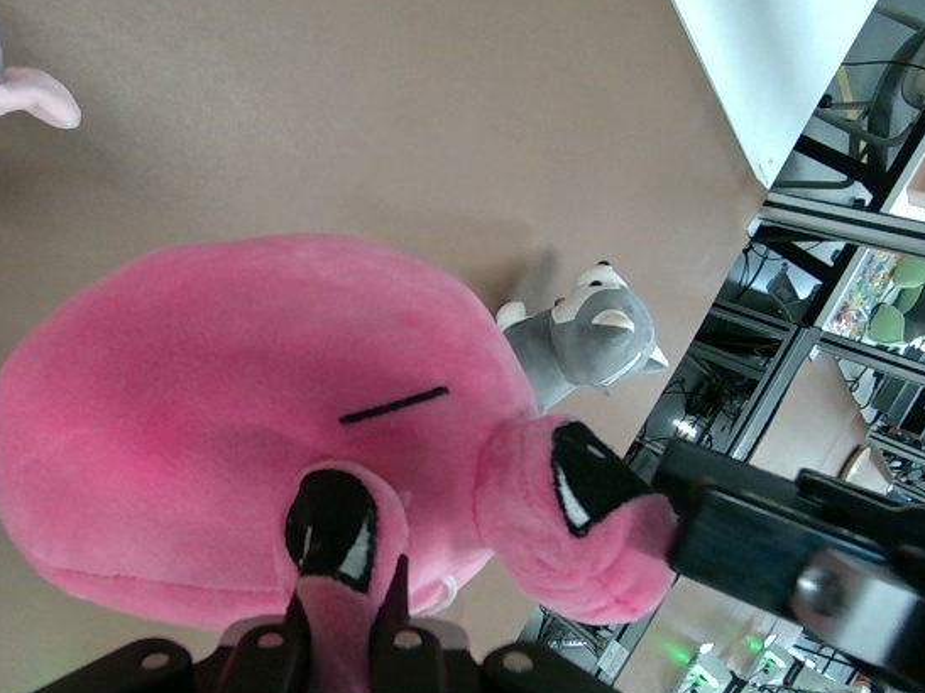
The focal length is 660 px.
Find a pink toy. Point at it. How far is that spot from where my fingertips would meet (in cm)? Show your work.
Where the fingertips would meet: at (354, 616), depth ≈ 16.4 cm
Pink toy: at (230, 403), depth ≈ 17.3 cm
Forward = object depth − fingertip depth = 17.3 − 16.4 = 0.9 cm
Right of the fingertips ≈ -3.3 cm
Down from the fingertips ≈ -5.3 cm
Straight-line distance = √(forward² + right² + down²) = √(0.9² + (-3.3)² + (-5.3)²) = 6.3 cm
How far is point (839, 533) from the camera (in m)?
0.172
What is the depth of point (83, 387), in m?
0.172
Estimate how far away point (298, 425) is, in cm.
17.5
